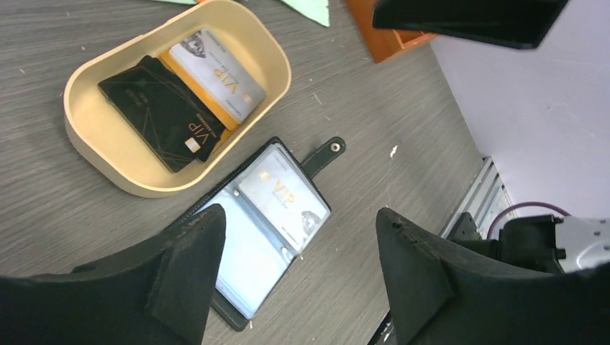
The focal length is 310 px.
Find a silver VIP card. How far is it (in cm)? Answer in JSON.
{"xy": [276, 187], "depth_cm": 29.4}
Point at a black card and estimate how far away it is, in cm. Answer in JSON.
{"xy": [160, 106], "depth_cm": 24.8}
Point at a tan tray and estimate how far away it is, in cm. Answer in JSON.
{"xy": [104, 139], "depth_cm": 22.2}
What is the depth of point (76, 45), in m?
0.230
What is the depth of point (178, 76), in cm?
26.2
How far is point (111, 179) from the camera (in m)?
0.217
